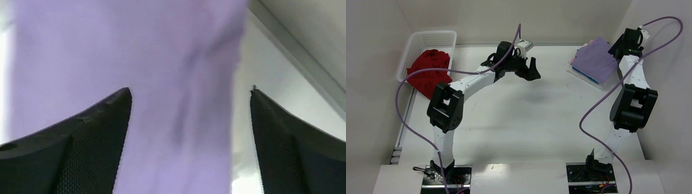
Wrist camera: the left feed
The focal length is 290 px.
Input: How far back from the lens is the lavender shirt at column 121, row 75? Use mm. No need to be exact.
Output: 247
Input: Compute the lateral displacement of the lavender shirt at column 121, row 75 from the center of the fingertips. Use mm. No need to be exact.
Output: left 62
